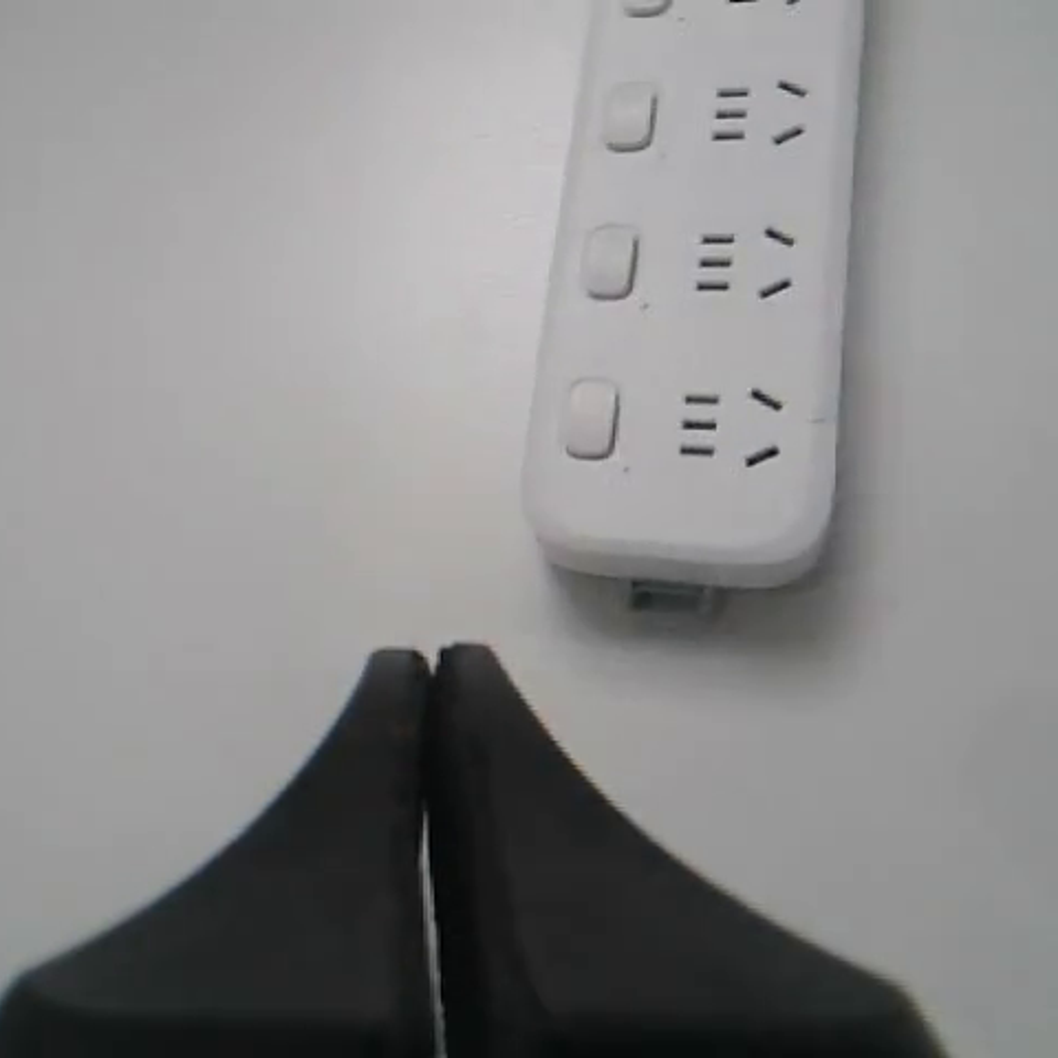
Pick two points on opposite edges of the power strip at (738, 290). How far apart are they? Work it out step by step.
Real size ≈ 6.8 cm
Edges: (553, 279), (843, 297)
Apparent size = √((843 − 553)² + (297 − 279)²) = 291 px
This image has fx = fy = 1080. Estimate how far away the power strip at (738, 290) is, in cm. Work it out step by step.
Distance = focal length × real size / apparent size = 1080 × 6.8 / 291 = 25.2 cm
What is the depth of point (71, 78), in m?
0.405
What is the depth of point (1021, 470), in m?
0.261
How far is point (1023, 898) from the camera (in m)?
0.234
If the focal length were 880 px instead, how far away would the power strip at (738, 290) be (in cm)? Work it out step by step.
Distance = focal length × real size / apparent size = 880 × 6.8 / 291 = 20.6 cm
